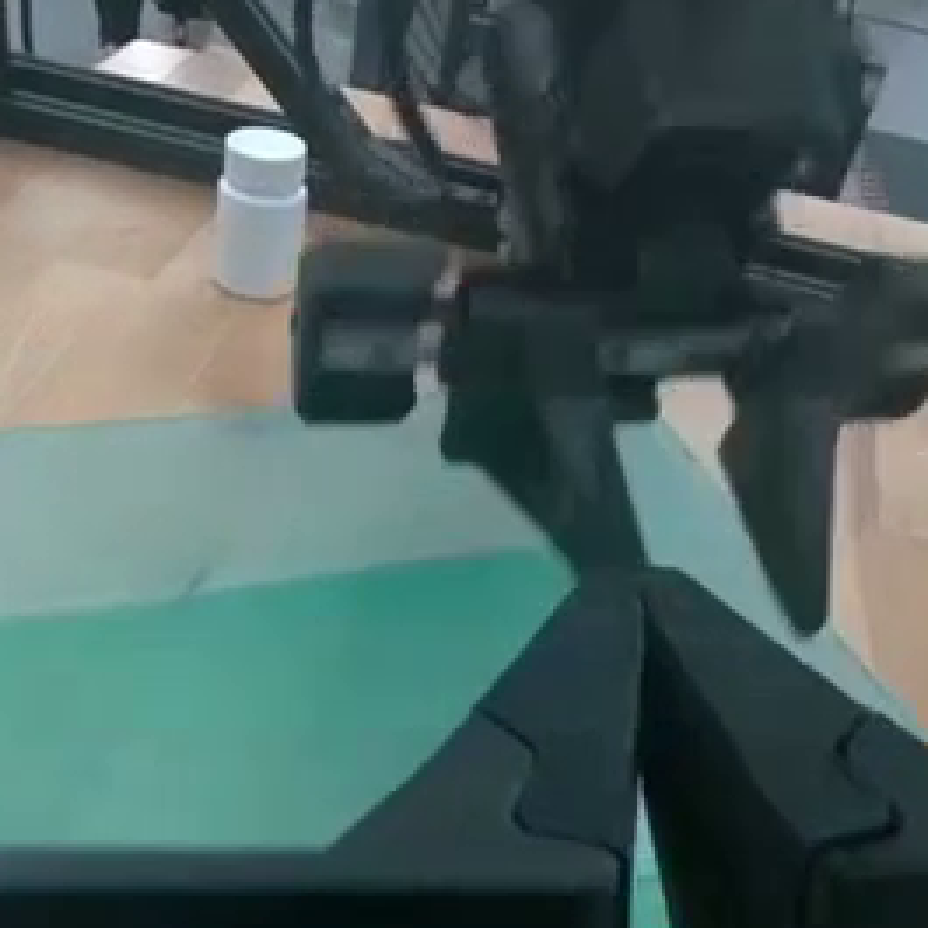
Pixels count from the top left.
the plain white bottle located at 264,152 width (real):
0.039 m.
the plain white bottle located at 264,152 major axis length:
0.076 m.
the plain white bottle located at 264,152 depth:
0.502 m.
